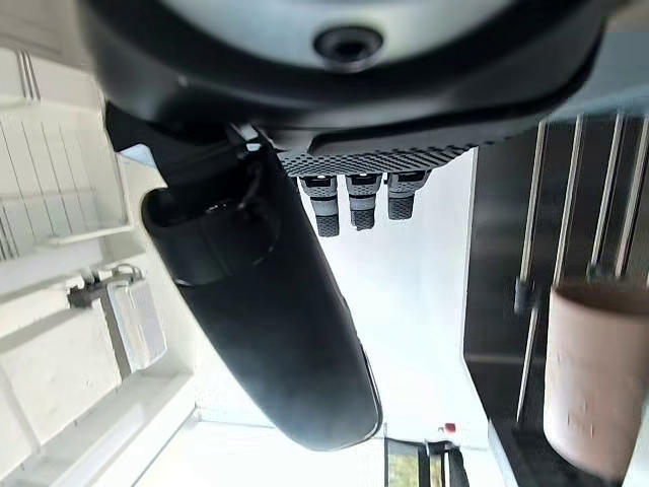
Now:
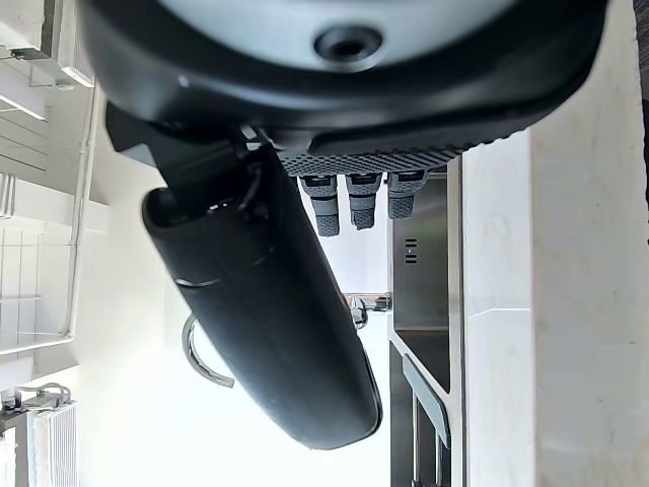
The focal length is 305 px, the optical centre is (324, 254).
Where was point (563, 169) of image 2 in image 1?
out of view
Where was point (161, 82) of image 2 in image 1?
on the gripper
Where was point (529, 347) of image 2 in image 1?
out of view
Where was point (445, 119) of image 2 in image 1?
on the gripper
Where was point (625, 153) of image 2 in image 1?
out of view
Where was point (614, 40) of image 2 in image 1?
out of view
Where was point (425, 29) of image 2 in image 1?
on the gripper
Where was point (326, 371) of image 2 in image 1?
on the gripper
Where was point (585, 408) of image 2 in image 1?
out of view
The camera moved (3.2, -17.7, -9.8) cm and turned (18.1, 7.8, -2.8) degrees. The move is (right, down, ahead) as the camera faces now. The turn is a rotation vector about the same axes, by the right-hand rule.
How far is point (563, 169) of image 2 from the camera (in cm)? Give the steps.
Match in image 1: out of view, so can't triangulate
Depth by eye ≈ 15.0 cm
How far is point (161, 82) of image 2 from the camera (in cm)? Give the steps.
Match in image 1: it moves with the camera, so can't triangulate
Depth by eye ≈ 4.6 cm
